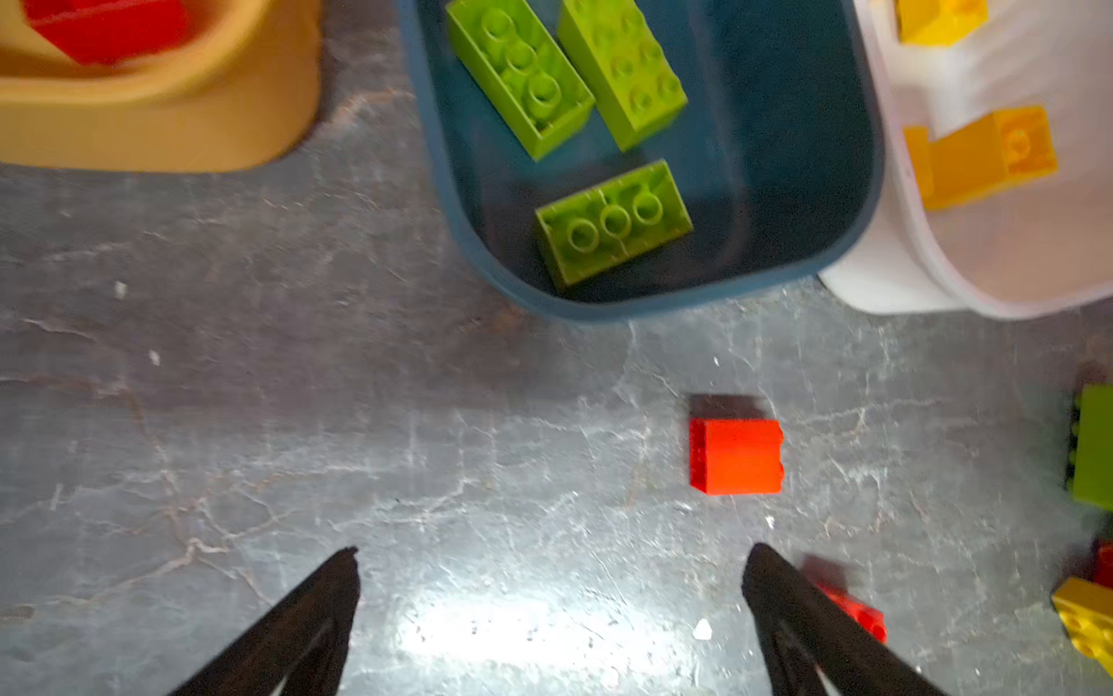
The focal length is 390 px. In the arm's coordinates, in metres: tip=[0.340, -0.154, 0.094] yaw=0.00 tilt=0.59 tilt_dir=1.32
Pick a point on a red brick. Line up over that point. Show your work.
Red brick: at (737, 456)
Spot straight below the gripper: (517, 486)
Gap right in the picture: about 0.100 m
Gap up in the picture: about 0.012 m
Picture right, in the arm's axes = (cos(yaw), sin(yaw)) = (cos(0.00), sin(0.00)) = (1.000, 0.000)
Picture up, in the arm's axes = (-sin(yaw), cos(yaw)) = (0.000, 1.000)
Move = gap right * picture right + gap up * picture up = 0.100 * (1.000, 0.000) + 0.012 * (0.000, 1.000) = (0.100, 0.012) m
Target = tip + move = (0.340, -0.154) + (0.100, 0.012) = (0.440, -0.142) m
Length of the move = sqrt(0.100^2 + 0.012^2) = 0.101 m
Already lined up (within 0.02 m)? 0.101 >= 0.02, so no
